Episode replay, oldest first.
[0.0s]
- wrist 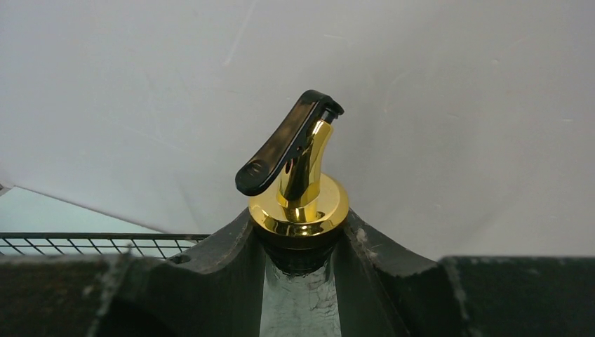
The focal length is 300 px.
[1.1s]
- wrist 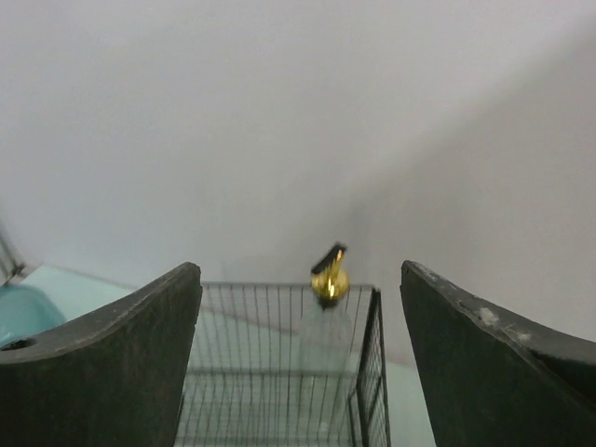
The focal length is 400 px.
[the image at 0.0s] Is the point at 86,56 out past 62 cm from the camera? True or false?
false

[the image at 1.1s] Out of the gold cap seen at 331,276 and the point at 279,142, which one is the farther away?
the point at 279,142

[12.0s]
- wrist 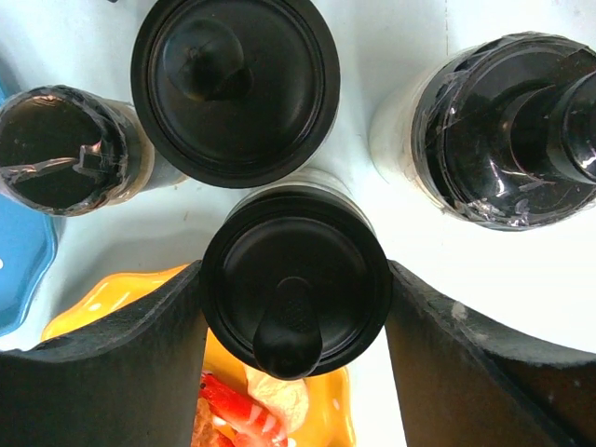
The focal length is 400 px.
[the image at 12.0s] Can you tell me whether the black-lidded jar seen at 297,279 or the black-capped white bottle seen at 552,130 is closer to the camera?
the black-capped white bottle

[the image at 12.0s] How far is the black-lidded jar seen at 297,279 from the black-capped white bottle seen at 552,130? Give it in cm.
7.5 cm

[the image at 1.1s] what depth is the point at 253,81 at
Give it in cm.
44.1 cm

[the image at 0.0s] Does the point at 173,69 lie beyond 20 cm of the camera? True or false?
true

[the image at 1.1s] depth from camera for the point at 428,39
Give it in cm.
36.9 cm

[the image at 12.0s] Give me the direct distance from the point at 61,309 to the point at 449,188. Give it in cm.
24.1 cm

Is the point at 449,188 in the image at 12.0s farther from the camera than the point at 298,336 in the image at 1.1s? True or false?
false

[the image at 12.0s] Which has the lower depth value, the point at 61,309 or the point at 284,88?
the point at 284,88

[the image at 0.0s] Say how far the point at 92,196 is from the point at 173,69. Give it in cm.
33.6 cm

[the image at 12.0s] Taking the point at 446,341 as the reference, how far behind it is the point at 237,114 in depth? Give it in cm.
3.2 cm

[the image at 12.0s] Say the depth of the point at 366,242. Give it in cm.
12.4 cm

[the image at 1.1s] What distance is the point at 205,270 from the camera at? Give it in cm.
65.6 cm

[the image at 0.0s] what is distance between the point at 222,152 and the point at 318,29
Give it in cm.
15.9 cm

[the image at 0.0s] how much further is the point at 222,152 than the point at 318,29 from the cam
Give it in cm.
10.9 cm

